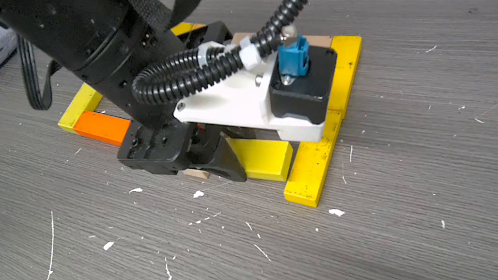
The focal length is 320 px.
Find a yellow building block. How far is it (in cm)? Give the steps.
Pixel: (314, 153)
Opposite edges: (299, 203), (352, 36)
Size in the image = √((352 − 299)² + (203 − 36)²) = 175 px
Physical size ≈ 17.1 cm
Distance from the camera = focal length × physical size / size in the image = 320 × 17.1 / 175 = 31.3 cm
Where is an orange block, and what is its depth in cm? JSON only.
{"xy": [101, 127], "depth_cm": 38.4}
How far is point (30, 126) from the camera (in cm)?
44.8
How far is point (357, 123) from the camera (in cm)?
30.4
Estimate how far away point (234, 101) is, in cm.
18.1
